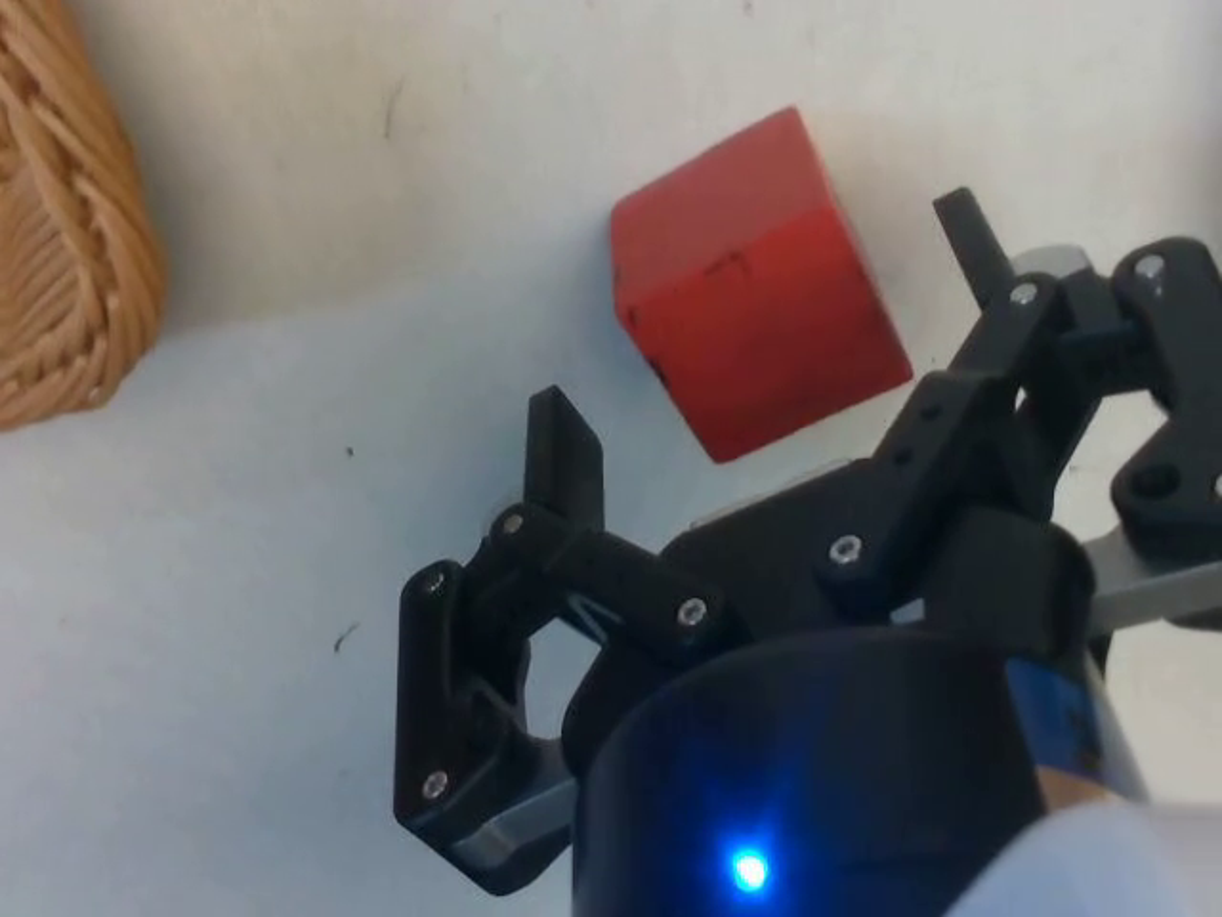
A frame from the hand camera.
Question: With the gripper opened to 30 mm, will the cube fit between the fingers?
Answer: no

